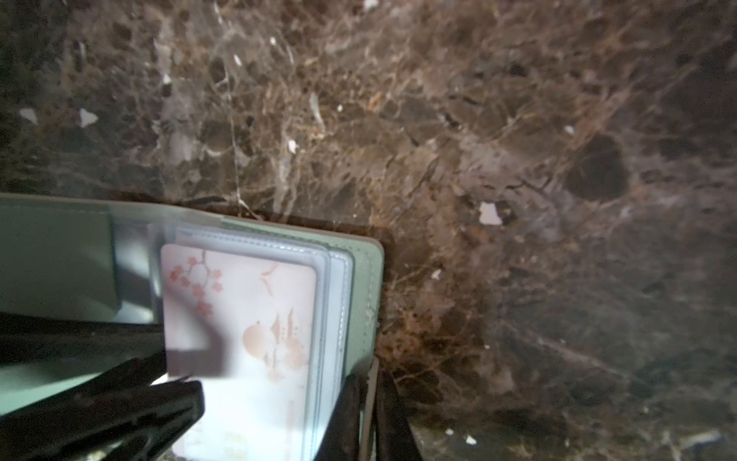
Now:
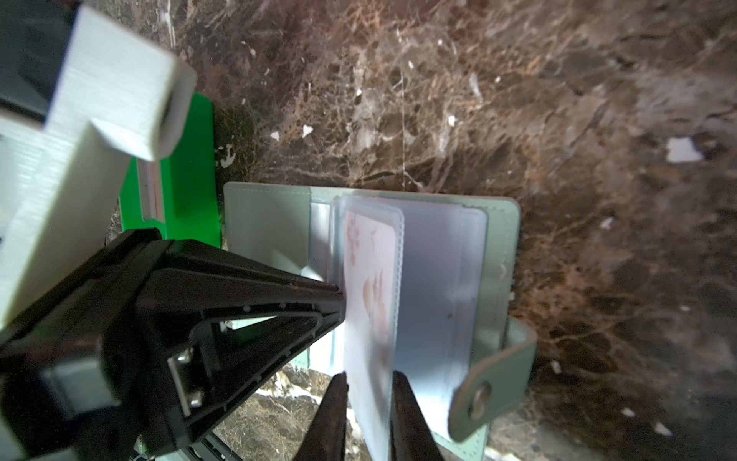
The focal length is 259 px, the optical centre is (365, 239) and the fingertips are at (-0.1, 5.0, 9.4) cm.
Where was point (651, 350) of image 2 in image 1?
[465, 381]
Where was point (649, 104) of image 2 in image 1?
[468, 167]
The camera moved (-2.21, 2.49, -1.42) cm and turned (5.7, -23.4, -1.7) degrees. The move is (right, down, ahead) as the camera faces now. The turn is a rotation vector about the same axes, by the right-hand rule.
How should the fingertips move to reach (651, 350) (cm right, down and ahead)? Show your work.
In image 1: (465, 381)
Lens distortion: small
With the camera's turn undone = (465, 381) rotated by (-5.7, 23.4, 1.7) degrees = (629, 477)
Disparity in y = 477 - 350 = 127 px
Pixels from centre = 477 - 239 = 238 px
Depth = (focal length · move down - pixels from centre · move ahead) / disparity = (259 · 2.49 - 238 · (-1.42)) / 127 = (644.91 - (-337.96)) / 127 = 982.87 / 127 = 7.7 cm
Right of the camera ≈ 8.6 cm
Down from the camera ≈ 3.1 cm
From the fingertips = (right, down, depth) - fingertips = (8.6, 3.1, 7.7) - (-0.1, 5.0, 9.4) = (8.7, -1.9, -1.7) cm
Would the fingertips close on that exact spot? no
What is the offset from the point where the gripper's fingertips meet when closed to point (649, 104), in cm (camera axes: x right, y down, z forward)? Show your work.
In image 1: (468, 167)
Lens distortion: small
With the camera's turn undone = (468, 167) rotated by (-5.7, 23.4, 1.7) degrees = (622, 182)
Disparity in y = 182 - 104 = 78 px
Pixels from centre = 182 - 239 = -57 px
Depth = (focal length · move down - pixels from centre · move ahead) / disparity = (259 · 2.49 - (-57) · (-1.42)) / 78 = (644.91 - 80.94) / 78 = 563.97 / 78 = 7.2 cm
Right of the camera ≈ 8.0 cm
Down from the camera ≈ -3.5 cm
From the fingertips = (right, down, depth) - fingertips = (8.0, -3.5, 7.2) - (-0.1, 5.0, 9.4) = (8.1, -8.5, -2.2) cm
Would the fingertips close on that exact spot? no
